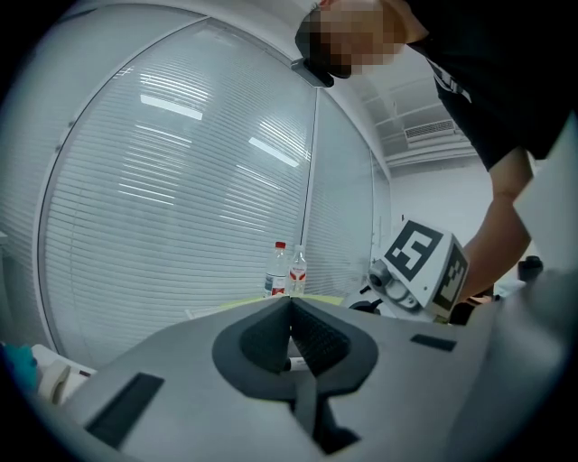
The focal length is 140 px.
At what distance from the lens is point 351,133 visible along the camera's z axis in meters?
1.240

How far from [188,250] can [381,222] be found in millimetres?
2163

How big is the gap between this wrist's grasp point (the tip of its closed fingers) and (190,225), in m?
0.464

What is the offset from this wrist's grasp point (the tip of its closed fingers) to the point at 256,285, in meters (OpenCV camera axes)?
(-0.144, 0.189, 0.456)

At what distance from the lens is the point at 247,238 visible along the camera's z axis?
546 mm

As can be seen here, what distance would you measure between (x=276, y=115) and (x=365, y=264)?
1.523m

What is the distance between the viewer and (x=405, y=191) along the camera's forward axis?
86.84 inches

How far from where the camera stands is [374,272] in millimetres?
140

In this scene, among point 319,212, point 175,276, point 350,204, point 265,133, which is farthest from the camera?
point 350,204

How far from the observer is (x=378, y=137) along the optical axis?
207.4 centimetres

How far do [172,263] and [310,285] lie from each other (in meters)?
0.684

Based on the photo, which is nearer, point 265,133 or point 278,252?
point 278,252

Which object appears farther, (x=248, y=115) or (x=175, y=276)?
(x=248, y=115)

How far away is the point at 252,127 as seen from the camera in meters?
0.542

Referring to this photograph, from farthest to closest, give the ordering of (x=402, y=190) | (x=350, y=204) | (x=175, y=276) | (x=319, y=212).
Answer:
(x=402, y=190) > (x=350, y=204) > (x=319, y=212) > (x=175, y=276)

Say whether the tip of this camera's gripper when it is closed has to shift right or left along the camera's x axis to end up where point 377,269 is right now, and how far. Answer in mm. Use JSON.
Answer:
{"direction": "right", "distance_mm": 96}

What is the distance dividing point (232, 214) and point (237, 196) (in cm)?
7.7

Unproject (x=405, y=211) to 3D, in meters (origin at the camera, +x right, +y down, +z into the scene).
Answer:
(2.278, -0.364, 2.145)

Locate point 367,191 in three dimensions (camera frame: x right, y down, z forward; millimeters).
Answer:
(891, -437, 1383)

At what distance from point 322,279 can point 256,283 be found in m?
0.465

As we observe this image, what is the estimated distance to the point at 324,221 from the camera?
0.850 metres

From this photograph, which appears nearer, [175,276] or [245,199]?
[175,276]

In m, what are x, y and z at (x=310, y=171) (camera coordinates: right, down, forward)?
(0.130, -0.346, 0.762)

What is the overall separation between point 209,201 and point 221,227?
0.106 metres

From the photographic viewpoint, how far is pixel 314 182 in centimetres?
79.4

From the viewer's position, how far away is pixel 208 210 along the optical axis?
1.474ft

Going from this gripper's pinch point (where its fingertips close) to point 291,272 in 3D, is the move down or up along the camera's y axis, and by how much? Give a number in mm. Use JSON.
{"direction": "down", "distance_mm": 97}
